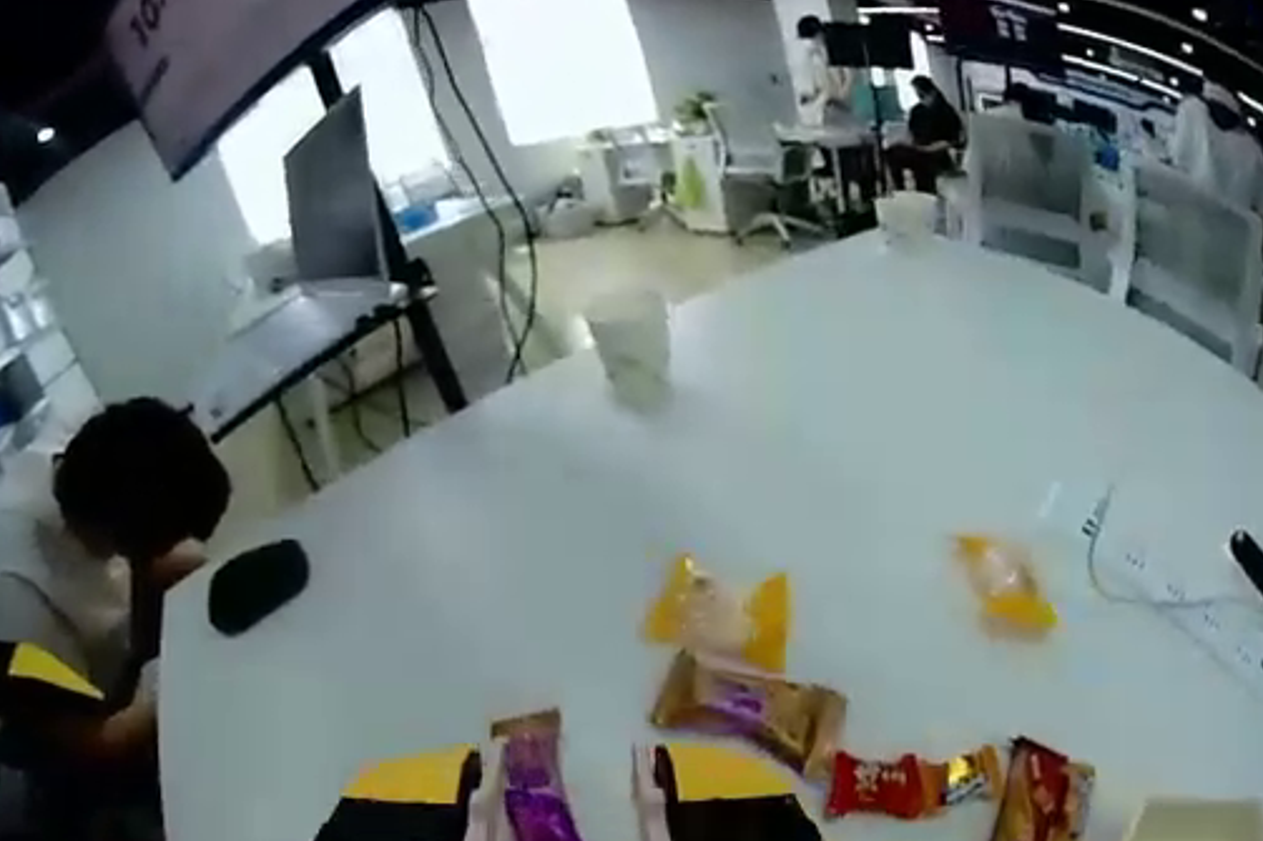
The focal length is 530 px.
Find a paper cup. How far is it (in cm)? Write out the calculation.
Location: (628, 325)
Edges: (598, 350), (669, 350)
Size in the image = 669 − 598 = 71 px
Actual size ≈ 5.8 cm
Depth = focal length × actual size / size in the image = 530 × 5.8 / 71 = 43.3 cm
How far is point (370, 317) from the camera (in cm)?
50.8
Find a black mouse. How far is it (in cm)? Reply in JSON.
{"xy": [267, 576], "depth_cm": 36.7}
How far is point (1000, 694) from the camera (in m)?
0.18
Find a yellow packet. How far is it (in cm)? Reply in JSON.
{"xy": [696, 613], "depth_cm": 26.1}
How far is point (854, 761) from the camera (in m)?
0.18
